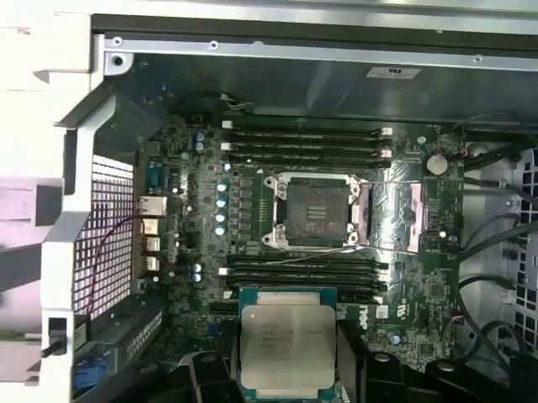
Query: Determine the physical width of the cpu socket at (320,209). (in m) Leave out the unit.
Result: 0.090
